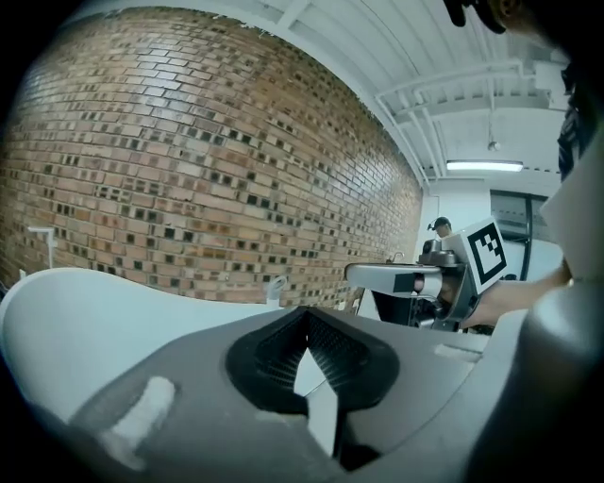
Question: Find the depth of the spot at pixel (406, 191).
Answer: 1.783 meters

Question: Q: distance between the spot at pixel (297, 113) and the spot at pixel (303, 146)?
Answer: 0.229 meters

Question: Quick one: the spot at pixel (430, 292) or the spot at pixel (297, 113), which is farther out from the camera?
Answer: the spot at pixel (297, 113)

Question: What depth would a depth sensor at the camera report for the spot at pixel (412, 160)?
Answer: 1.701 meters

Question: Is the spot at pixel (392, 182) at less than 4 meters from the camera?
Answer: yep

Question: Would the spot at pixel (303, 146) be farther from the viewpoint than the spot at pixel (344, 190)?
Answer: nope

